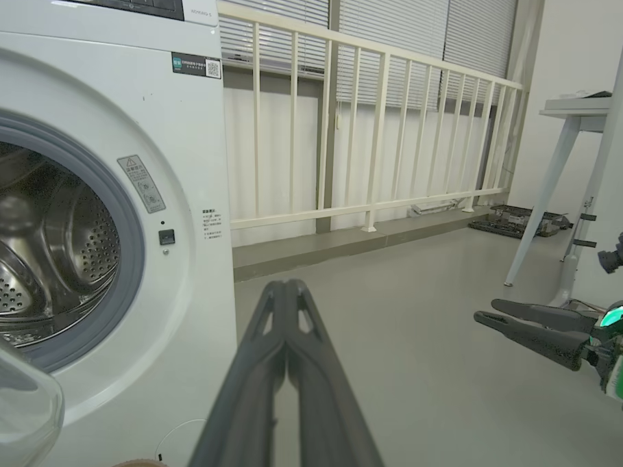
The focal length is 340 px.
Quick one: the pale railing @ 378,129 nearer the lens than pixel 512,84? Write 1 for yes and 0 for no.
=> 1
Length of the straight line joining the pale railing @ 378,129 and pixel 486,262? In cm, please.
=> 86.1
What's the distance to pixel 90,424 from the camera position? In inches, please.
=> 17.8
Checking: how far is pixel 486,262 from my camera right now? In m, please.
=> 1.732
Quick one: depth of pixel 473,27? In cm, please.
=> 220.7
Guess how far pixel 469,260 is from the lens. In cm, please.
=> 174.1
